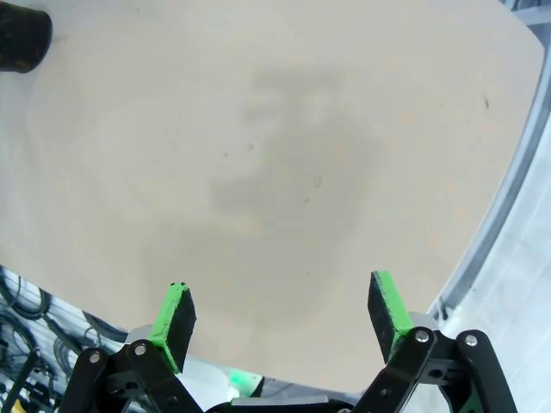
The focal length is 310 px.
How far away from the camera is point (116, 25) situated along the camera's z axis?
25.4 centimetres

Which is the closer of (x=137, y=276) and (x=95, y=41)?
(x=95, y=41)

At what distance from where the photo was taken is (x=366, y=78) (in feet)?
0.945

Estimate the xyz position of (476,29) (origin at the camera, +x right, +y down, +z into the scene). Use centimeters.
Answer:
(23.5, -21.8, 26.6)

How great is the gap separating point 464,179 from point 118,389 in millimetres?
387

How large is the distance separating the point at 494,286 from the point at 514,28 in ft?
4.056

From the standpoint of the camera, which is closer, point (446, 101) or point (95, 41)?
point (95, 41)

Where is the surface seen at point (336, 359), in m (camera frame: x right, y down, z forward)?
(0.087, 0.211, 0.419)

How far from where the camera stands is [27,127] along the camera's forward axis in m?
0.281

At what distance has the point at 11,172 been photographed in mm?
297

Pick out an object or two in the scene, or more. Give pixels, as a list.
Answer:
- pen holder (21, 39)

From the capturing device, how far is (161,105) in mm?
288

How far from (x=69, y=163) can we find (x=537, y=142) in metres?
1.715

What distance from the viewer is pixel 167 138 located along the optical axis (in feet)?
0.985

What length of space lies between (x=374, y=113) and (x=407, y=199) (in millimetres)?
105

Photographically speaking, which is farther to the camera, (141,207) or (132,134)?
(141,207)

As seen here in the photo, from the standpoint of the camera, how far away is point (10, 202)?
310mm

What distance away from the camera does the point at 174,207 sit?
0.326m
